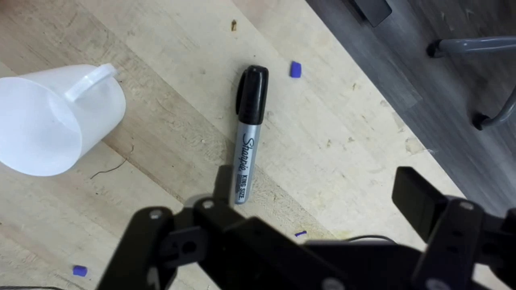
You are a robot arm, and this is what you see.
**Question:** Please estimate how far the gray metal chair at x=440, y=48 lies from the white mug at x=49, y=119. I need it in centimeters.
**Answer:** 127.3

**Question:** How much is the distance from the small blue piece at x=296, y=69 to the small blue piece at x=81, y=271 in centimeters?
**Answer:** 34.4

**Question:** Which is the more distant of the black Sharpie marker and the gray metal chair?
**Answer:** gray metal chair

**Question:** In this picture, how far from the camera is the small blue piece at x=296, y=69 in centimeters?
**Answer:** 26.5

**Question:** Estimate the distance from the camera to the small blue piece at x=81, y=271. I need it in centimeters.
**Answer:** 35.7

